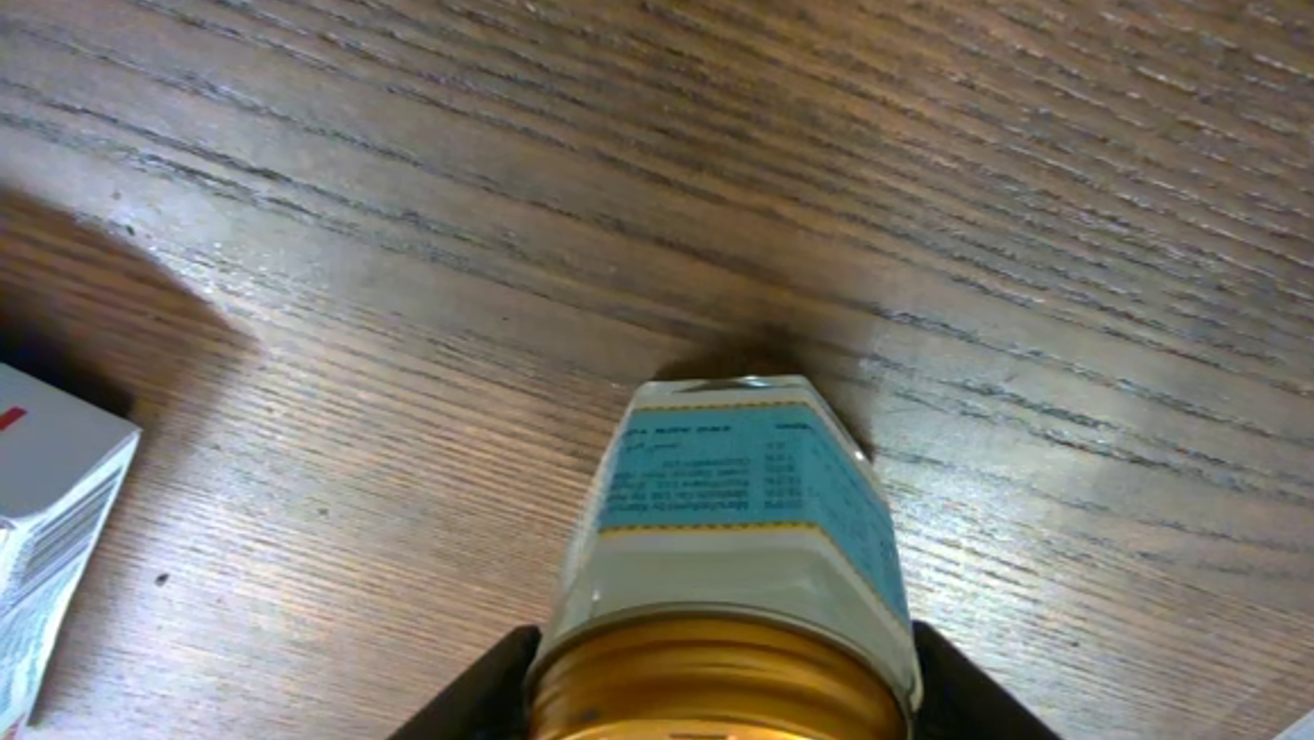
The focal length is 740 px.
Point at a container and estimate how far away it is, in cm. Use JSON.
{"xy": [729, 684], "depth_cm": 6.4}
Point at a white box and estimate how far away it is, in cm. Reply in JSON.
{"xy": [69, 446], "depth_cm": 10.0}
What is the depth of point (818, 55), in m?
0.08
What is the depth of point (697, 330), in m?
0.10
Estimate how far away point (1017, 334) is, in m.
0.10
